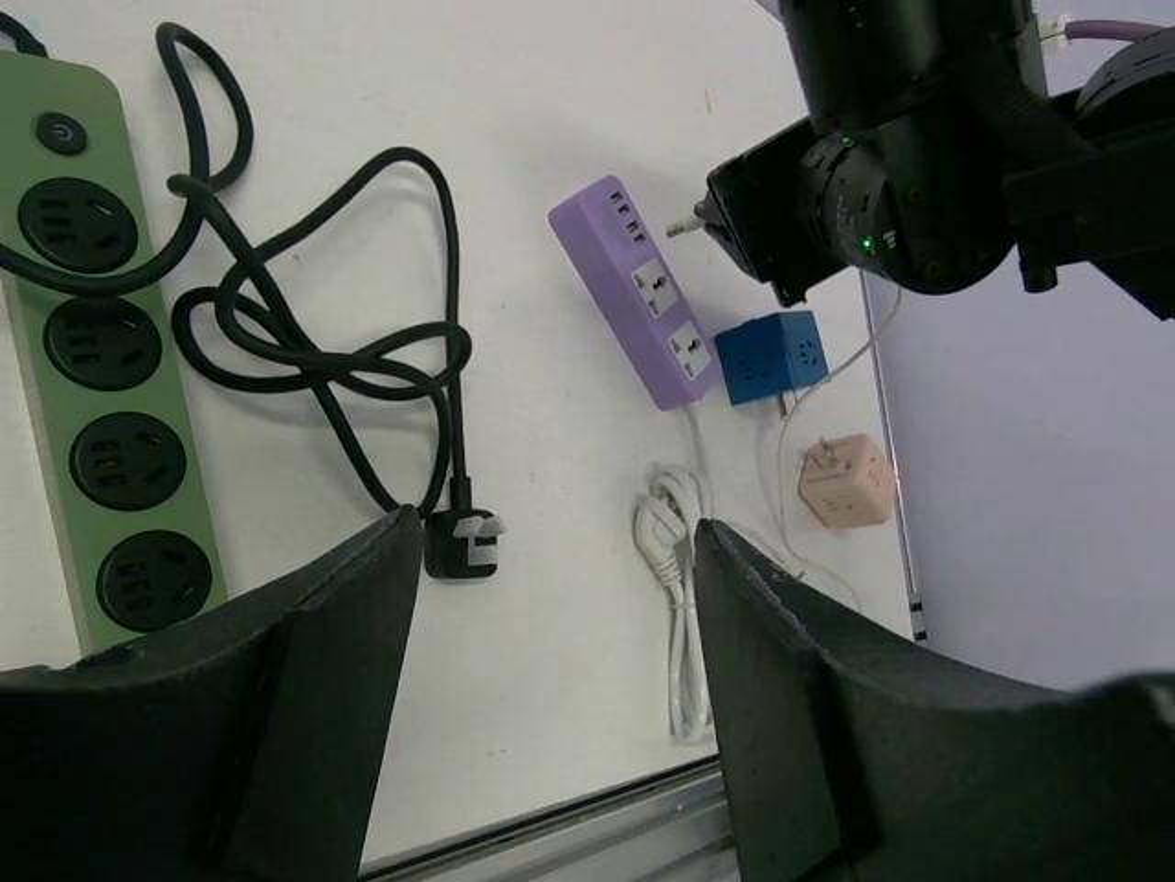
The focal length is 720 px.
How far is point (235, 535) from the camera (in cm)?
30.7
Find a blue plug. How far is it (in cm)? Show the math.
Pixel: (772, 355)
Endpoints: (761, 318), (781, 392)
Apparent size = sqrt((781 - 761)**2 + (392 - 318)**2) = 77 px
Actual size ~ 5.8 cm
Depth = focal length * actual size / apparent size = 720 * 5.8 / 77 = 54.2 cm
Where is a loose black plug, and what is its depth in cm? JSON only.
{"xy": [463, 544], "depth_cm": 36.2}
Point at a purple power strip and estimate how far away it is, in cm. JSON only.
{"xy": [643, 313], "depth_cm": 46.8}
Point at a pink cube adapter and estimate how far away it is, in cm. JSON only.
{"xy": [845, 482], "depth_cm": 57.6}
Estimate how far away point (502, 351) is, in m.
0.424
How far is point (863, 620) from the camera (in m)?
0.093
